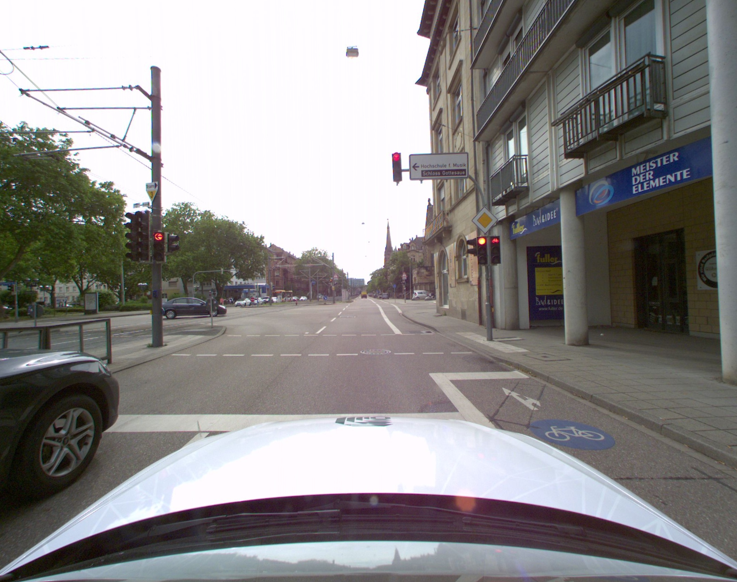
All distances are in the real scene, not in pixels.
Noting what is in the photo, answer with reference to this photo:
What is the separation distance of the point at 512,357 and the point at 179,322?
1828 centimetres

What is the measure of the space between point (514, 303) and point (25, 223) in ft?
118

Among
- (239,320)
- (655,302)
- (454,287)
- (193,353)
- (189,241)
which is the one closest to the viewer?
(193,353)

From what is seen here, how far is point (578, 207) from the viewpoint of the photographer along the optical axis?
8315 mm

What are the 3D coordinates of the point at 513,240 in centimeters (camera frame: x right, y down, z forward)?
(514, -177, 1223)

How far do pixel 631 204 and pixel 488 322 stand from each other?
19.5 feet

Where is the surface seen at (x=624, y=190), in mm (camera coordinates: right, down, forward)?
(5168, -2002, 6996)

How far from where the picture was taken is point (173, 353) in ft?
26.8

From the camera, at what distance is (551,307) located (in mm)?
12428

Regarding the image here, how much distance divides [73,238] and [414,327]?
3205cm

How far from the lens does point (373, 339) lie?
1078 centimetres

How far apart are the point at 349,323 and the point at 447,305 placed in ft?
20.6

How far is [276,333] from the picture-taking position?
12.6 m

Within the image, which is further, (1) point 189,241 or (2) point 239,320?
(1) point 189,241

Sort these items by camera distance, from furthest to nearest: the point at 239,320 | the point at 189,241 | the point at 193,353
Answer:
the point at 189,241 → the point at 239,320 → the point at 193,353

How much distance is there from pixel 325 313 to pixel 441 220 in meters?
12.4

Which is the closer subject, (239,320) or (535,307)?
(535,307)

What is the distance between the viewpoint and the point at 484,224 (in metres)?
10.1

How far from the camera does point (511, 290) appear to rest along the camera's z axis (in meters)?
12.2

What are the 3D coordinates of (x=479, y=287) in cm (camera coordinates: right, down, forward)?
(437, -15, 1359)

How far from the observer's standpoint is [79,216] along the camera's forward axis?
124 ft

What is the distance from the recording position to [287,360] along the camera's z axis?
7.49 m

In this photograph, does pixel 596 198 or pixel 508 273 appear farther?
pixel 508 273
